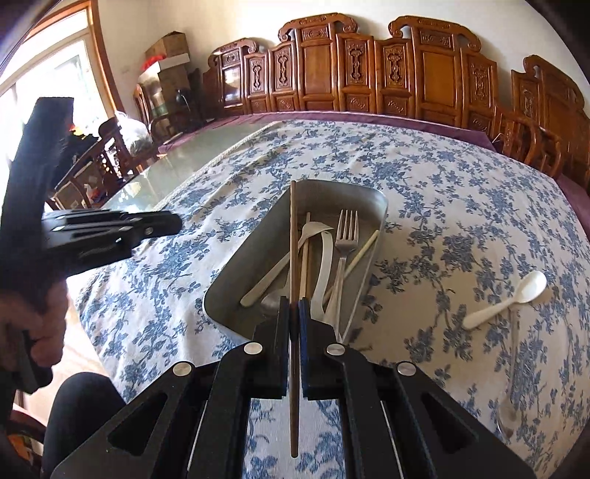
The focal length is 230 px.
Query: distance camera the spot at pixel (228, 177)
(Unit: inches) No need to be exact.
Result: About 18 in
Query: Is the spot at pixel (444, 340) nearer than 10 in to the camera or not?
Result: Yes
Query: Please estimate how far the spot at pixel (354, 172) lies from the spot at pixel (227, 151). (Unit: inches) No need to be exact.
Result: About 14 in
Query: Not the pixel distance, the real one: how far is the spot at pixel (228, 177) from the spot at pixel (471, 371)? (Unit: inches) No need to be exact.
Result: About 20 in
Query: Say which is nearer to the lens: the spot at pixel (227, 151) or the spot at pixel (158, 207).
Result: The spot at pixel (158, 207)
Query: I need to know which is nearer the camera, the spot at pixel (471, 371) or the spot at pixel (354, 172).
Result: The spot at pixel (471, 371)
